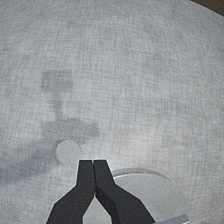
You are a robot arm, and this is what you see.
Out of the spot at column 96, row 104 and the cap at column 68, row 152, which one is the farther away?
spot at column 96, row 104
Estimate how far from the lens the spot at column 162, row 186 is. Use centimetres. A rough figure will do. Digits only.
23
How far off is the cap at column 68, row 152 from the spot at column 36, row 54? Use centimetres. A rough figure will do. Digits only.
21
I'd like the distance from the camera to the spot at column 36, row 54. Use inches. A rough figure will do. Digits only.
11
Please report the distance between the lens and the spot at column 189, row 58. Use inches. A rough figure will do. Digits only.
13
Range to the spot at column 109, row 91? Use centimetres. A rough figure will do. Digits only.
27
